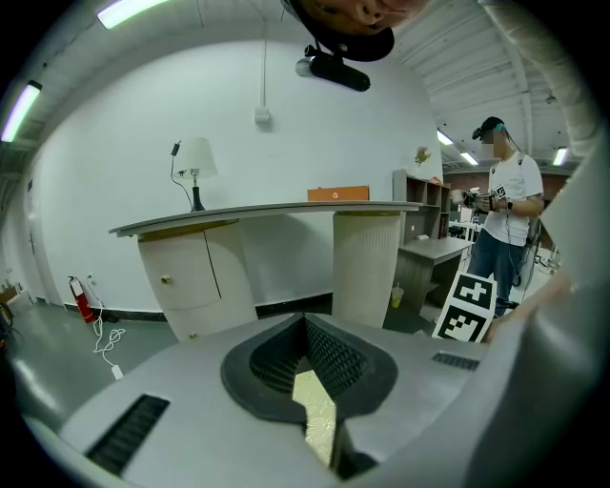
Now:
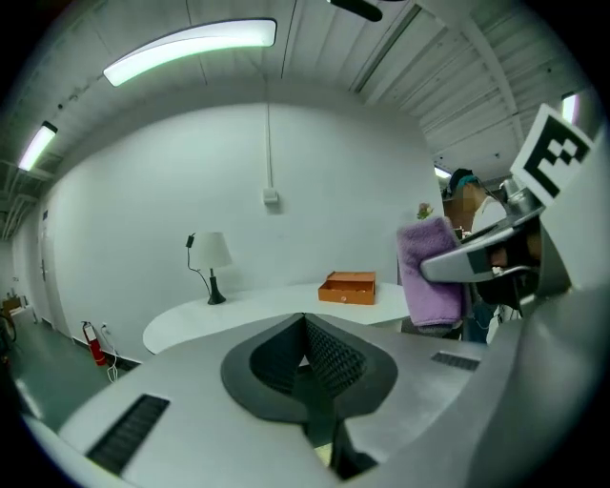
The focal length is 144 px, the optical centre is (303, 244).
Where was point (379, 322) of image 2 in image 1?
[375, 203]
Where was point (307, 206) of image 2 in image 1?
[300, 128]
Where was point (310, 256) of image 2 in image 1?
[300, 178]
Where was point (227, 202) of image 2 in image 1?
[217, 121]
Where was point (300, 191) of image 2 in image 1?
[294, 113]
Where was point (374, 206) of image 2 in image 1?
[370, 140]
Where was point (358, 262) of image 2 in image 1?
hidden
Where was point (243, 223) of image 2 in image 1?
[232, 140]
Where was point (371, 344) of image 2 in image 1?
on the gripper
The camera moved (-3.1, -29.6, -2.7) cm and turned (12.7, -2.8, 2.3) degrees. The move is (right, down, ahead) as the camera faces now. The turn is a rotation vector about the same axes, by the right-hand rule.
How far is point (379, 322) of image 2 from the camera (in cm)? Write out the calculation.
In image 1: (375, 203)
Lens distortion: too large to triangulate
Estimated depth: about 40.5 cm
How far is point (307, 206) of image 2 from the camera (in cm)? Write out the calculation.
In image 1: (300, 128)
Lens distortion: too large to triangulate
Estimated depth: about 93.7 cm
